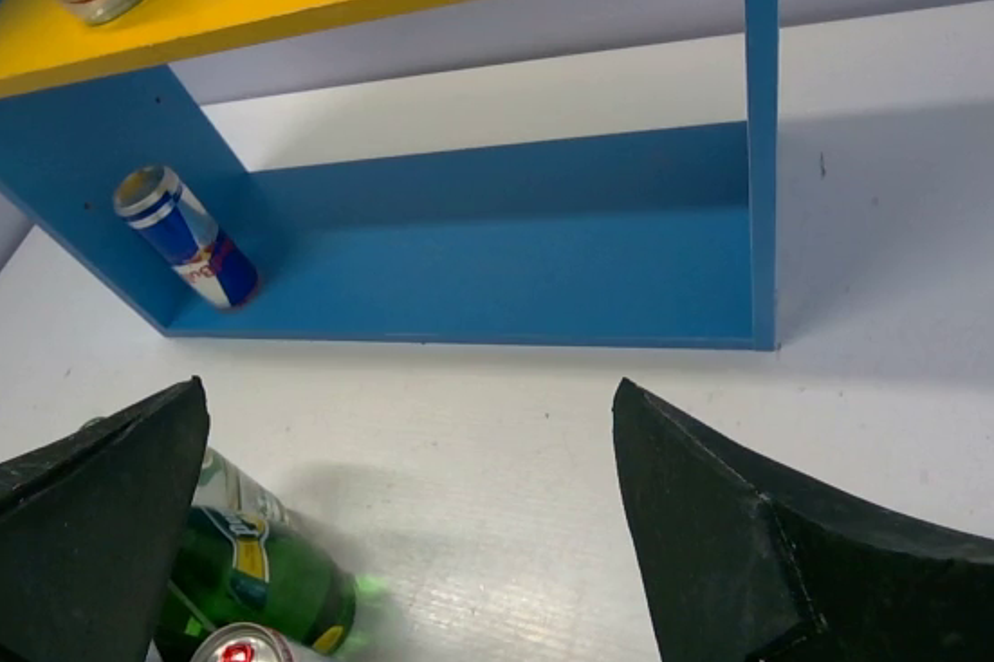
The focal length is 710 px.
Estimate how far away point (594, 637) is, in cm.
37.9
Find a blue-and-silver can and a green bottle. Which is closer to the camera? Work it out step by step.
Blue-and-silver can: pixel (154, 201), depth ≈ 52.7 cm
Green bottle: pixel (246, 569), depth ≈ 35.6 cm
Comparison: 35.6 < 52.7
Closer: green bottle
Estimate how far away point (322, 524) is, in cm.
48.0
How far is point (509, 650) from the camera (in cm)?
39.0
